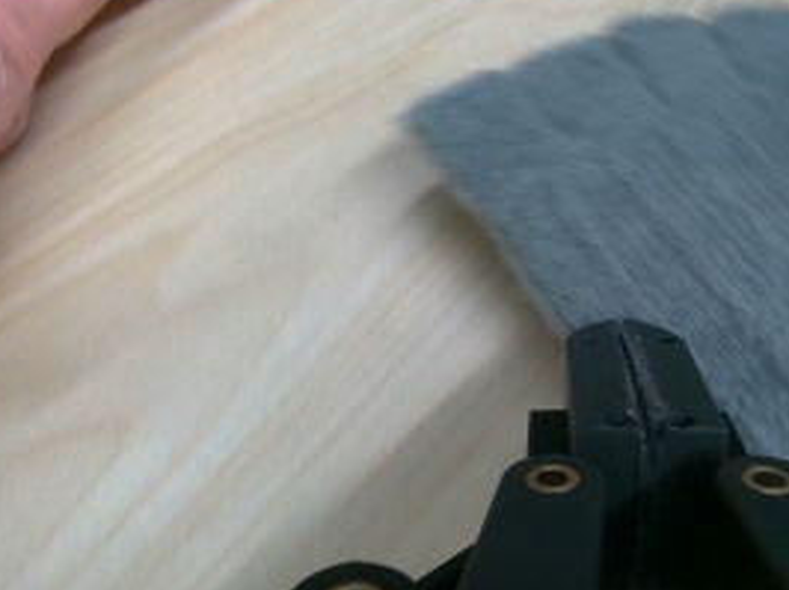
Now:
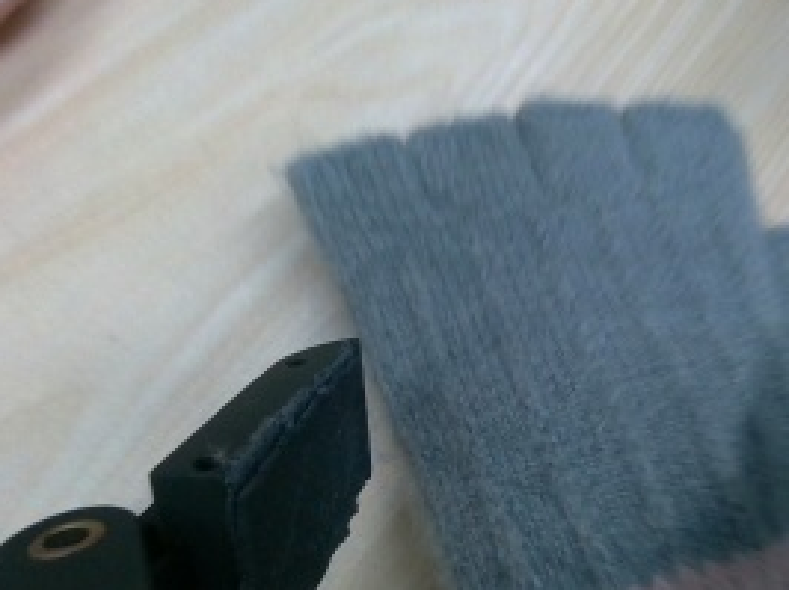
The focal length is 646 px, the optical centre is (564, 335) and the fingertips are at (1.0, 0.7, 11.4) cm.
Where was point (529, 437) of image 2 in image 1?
[742, 335]
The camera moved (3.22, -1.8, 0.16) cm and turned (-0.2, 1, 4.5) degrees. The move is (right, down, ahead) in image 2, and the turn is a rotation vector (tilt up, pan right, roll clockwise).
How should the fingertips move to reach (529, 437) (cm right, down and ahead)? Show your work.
Match in image 1: (742, 335)
Lens distortion: small
With the camera's turn undone = (742, 335) rotated by (0.2, -1, -4.5) degrees = (729, 319)
Shift in x = 729 - 529 = 200 px
Pixels from centre = 729 - 564 = 165 px
Depth = (focal length · move right - pixels from centre · move ahead) / shift = (646 · 3.22 - 165 · 0.16) / 200 = (2080.12 - 26.4) / 200 = 2053.72 / 200 = 10.3 cm
Right of the camera = (x - centre x) · depth / focal length = (529 - 564) · 10.3 / 646 = -0.6 cm
Down from the camera = (y - centre y) · depth / focal length = (437 - 335) · 10.3 / 646 = 1.6 cm
From the fingertips = (right, down, depth) - fingertips = (-0.6, 1.6, 10.3) - (1.0, 0.7, 11.4) = (-1.6, 0.9, -1.1) cm
Between the fingers? yes
